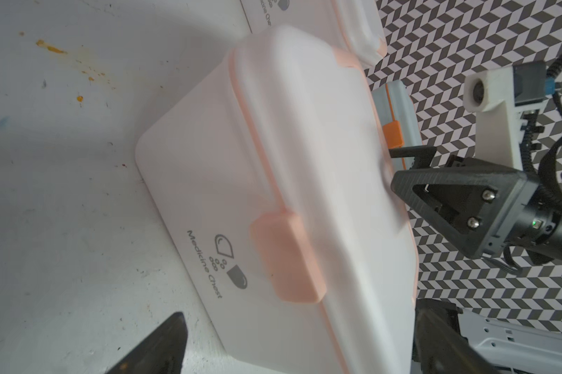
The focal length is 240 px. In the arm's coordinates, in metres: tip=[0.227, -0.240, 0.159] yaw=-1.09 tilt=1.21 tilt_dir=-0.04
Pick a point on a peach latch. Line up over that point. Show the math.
Peach latch: pixel (287, 257)
Going straight down, the gripper lands at: (133, 314)
Gap right in the picture ≈ 0.016 m
Gap up in the picture ≈ 0.024 m
Picture right, in the arm's axes = (cos(yaw), sin(yaw)) = (cos(-1.09), sin(-1.09)) = (0.462, -0.887)
Picture up, in the arm's axes = (-sin(yaw), cos(yaw)) = (0.887, 0.462)
Move = gap right × picture right + gap up × picture up = 0.016 × (0.462, -0.887) + 0.024 × (0.887, 0.462) = (0.029, -0.003) m
Target = tip + move = (0.227, -0.240) + (0.029, -0.003) = (0.256, -0.243) m
Distance to move = √(0.029² + (-0.003)²) = 0.029 m
Lined up before the move (within 0.02 m)? 0.029 ≥ 0.02, so no
